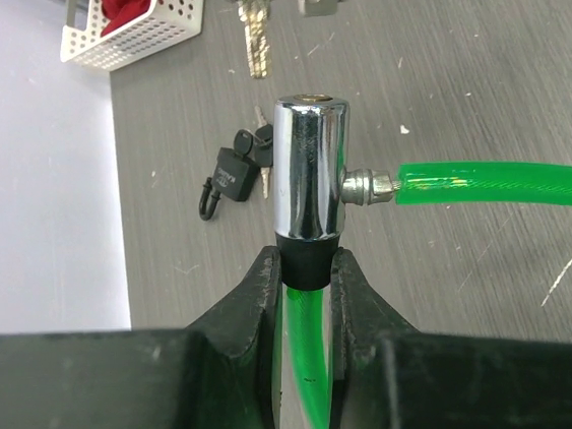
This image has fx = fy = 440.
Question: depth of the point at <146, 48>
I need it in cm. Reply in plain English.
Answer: The point at <146, 48> lies at roughly 67.5 cm from the camera.

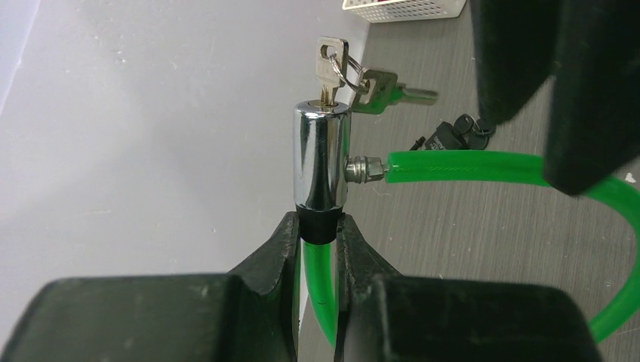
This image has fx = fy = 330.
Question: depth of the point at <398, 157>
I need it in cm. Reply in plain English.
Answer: The point at <398, 157> lies at roughly 12.7 cm from the camera.

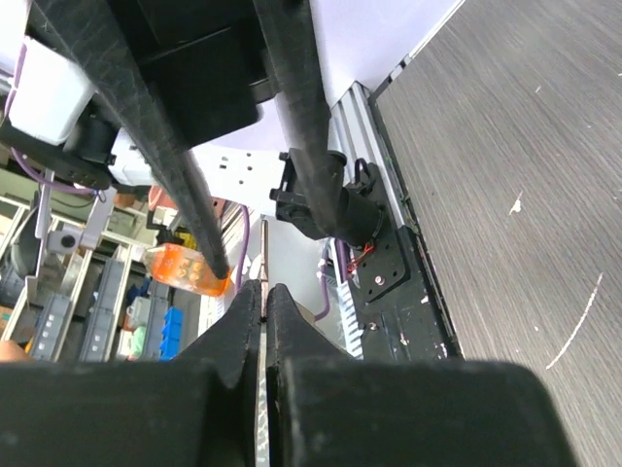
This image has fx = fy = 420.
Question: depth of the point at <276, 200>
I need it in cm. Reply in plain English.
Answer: The point at <276, 200> lies at roughly 45.5 cm from the camera.

